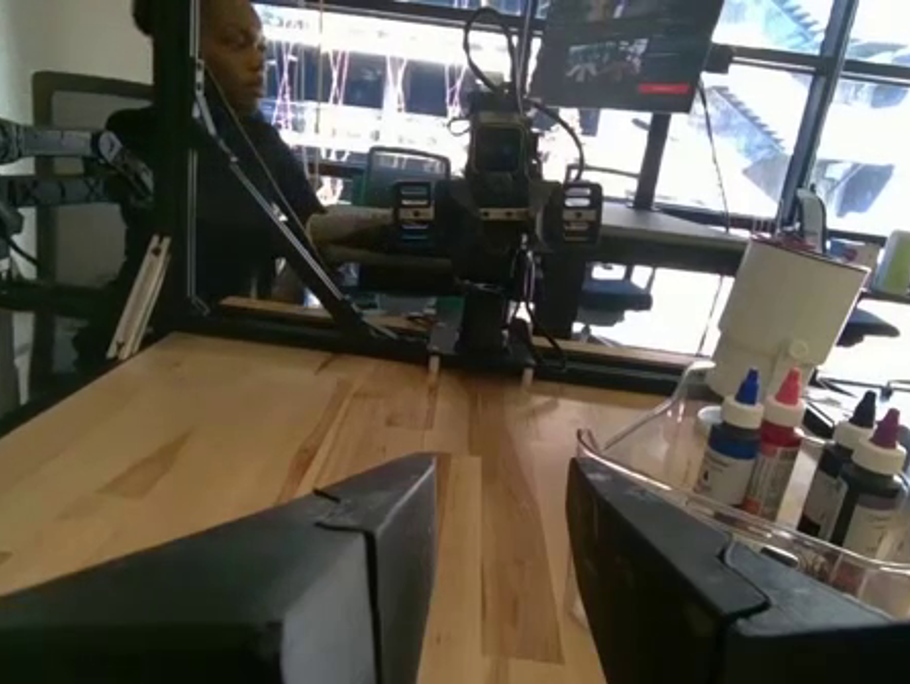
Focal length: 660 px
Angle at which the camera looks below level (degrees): 18 degrees
